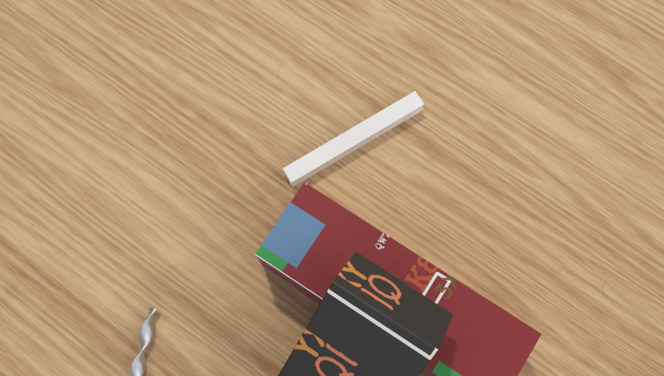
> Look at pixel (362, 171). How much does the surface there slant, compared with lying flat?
roughly 0 degrees
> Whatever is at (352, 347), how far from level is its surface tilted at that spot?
roughly 42 degrees
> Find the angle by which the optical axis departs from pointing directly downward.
roughly 14 degrees
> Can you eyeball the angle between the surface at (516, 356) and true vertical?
roughly 90 degrees
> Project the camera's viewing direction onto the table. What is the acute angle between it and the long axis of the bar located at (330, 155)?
roughly 59 degrees
